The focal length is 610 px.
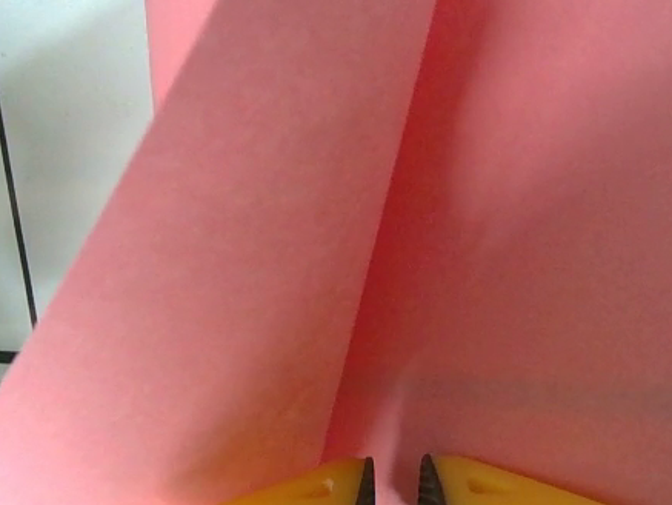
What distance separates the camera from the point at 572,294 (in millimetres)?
73

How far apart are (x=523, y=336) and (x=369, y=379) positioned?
0.030 meters

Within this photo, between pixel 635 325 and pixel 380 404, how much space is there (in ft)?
0.145

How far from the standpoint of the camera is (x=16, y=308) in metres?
0.180

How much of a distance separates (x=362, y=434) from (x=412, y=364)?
0.018 metres

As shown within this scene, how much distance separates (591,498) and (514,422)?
0.53 inches

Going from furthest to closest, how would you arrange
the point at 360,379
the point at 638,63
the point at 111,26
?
the point at 111,26 → the point at 360,379 → the point at 638,63

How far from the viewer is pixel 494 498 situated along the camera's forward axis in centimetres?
7.2

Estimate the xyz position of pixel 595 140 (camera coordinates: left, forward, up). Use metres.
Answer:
(-0.030, 0.069, 0.013)

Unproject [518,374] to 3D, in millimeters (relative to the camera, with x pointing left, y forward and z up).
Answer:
(-25, 80, -16)

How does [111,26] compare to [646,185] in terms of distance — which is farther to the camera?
[111,26]

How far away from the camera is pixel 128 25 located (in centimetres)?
12.8

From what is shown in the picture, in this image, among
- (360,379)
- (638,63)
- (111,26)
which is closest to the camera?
(638,63)

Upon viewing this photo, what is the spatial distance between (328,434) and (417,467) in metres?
0.019

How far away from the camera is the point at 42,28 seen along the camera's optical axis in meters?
0.150

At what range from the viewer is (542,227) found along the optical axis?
74 mm

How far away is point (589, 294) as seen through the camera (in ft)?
0.234

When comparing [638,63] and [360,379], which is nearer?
[638,63]

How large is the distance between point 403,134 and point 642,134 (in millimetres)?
32

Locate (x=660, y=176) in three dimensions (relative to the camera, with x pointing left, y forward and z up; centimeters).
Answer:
(-3.6, 6.5, 0.8)

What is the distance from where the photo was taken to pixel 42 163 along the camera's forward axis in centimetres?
15.9

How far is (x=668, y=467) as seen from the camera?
68 mm

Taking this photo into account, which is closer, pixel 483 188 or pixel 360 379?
pixel 483 188
